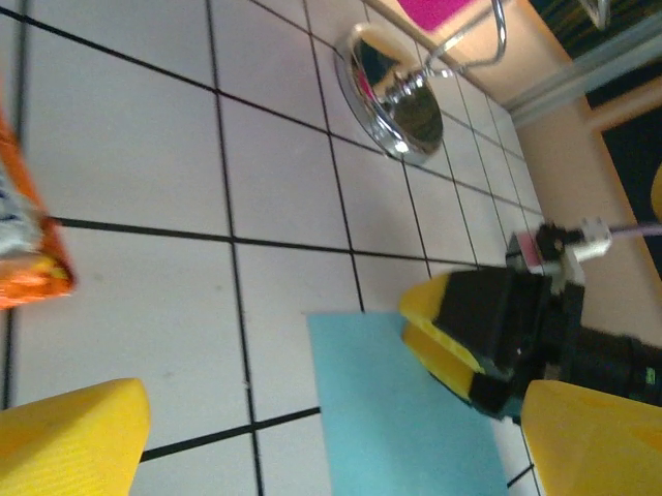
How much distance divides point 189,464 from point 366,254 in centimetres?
18.6

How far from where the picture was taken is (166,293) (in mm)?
195

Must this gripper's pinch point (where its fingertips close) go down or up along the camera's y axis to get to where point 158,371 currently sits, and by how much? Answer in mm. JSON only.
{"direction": "down", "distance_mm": 20}

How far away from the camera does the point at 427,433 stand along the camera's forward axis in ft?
0.972

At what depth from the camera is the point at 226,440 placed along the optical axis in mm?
193

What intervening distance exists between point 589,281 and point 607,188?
15.7cm

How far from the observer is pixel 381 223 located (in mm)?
340

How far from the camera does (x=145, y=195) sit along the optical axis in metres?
0.204

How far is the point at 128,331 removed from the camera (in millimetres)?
179

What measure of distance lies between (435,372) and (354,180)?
0.527 ft

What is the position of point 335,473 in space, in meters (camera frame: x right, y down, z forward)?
(0.004, 0.126, 0.230)

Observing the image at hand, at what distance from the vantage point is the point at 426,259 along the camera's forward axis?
372mm

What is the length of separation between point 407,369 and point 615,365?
0.430ft

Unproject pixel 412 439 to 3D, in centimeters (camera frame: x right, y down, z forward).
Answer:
(5.8, 13.2, 28.3)

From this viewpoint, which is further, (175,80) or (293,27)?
(293,27)

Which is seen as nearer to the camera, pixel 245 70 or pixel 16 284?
pixel 16 284

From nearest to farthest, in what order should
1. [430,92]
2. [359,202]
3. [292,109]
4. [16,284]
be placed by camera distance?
[16,284] → [292,109] → [359,202] → [430,92]

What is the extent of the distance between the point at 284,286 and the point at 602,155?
2.219 ft

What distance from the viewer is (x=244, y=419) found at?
7.98 inches

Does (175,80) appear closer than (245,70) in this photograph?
Yes

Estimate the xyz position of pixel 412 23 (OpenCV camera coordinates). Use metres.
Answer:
(0.112, -0.308, 0.550)

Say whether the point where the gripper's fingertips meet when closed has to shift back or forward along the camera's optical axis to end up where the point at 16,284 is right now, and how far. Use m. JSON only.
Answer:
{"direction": "forward", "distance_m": 0.045}

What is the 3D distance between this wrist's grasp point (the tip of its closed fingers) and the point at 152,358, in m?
0.120

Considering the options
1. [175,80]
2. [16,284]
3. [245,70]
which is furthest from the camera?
[245,70]

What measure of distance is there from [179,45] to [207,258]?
0.449ft

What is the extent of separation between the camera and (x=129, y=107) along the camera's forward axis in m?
0.213

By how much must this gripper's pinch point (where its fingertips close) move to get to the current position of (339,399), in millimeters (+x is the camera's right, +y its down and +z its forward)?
(5, 57, 155)
